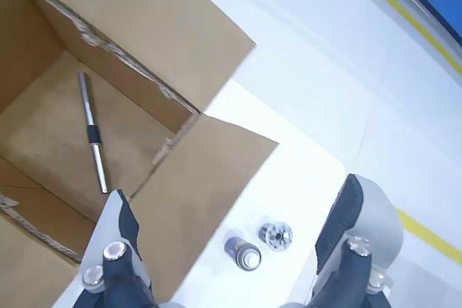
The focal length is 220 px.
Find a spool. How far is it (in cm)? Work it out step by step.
Pixel: (275, 236)
Edges: (267, 245), (285, 223)
Apparent size = √((285 - 267)² + (245 - 223)²) = 28 px
Real size ≈ 5.4 cm
Distance = focal length × real size / apparent size = 220 × 5.4 / 28 = 42.4 cm
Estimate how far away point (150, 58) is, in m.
0.278
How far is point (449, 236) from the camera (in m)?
1.465
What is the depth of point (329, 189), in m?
0.518
